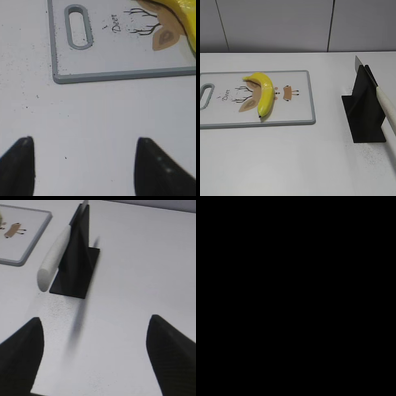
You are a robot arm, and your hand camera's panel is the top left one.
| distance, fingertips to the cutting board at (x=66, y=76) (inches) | 12.0 |
